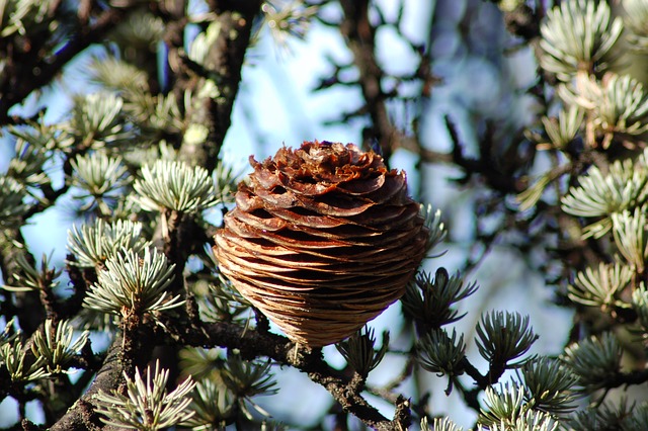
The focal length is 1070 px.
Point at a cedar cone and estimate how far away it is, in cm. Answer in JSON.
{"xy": [321, 240], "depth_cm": 29.4}
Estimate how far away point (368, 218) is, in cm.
29.8
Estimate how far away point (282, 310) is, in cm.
30.1
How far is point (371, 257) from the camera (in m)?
0.295
